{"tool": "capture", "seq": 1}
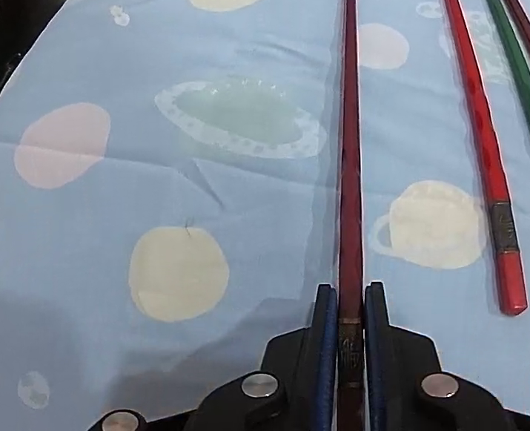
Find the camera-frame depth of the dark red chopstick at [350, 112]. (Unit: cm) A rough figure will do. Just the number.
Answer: 17
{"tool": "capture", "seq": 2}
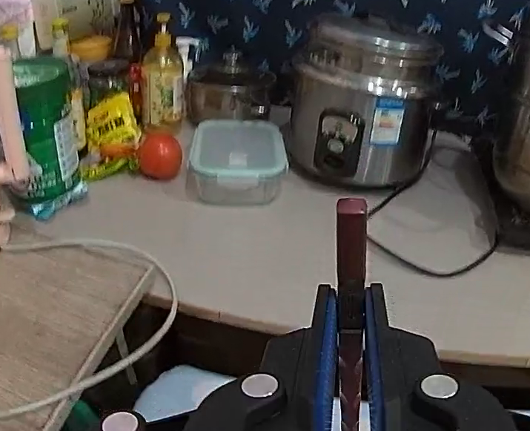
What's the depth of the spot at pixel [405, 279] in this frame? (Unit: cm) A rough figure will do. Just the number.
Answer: 57
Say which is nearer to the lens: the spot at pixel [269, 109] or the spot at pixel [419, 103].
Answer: spot at pixel [419, 103]
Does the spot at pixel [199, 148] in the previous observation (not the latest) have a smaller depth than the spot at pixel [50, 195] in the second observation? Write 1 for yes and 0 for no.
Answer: 1
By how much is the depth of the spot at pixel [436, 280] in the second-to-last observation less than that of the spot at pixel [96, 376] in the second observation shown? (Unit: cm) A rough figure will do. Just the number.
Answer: 25
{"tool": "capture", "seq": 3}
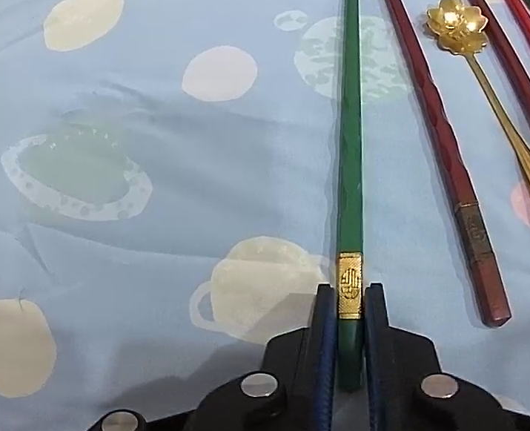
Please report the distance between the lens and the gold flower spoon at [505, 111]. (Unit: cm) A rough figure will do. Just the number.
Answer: 15
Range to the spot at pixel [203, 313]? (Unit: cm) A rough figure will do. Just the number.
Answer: 14
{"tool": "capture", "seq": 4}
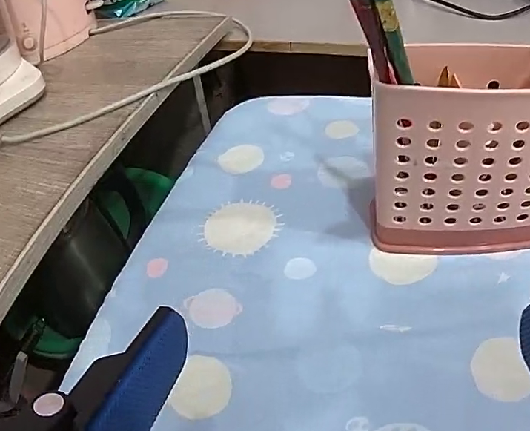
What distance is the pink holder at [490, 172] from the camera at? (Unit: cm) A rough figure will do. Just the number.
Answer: 28
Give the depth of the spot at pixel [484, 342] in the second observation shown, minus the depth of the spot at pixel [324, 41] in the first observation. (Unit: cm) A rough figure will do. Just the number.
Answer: 28
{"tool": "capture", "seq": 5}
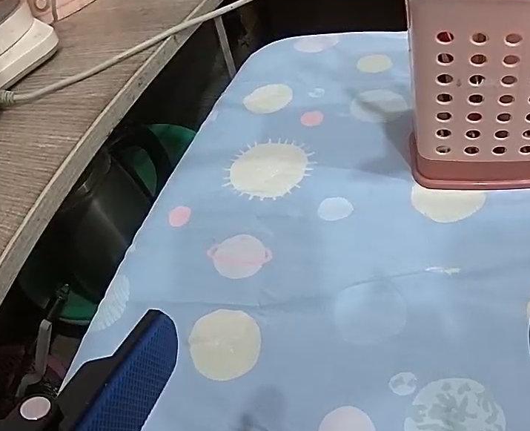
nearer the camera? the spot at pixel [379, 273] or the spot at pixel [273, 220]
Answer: spot at pixel [379, 273]
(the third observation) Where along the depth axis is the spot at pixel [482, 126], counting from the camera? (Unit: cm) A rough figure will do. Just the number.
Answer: 15
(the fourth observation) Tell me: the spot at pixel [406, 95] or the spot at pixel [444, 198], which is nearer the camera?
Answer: spot at pixel [406, 95]
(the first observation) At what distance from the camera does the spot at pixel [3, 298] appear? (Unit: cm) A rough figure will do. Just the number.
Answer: 16
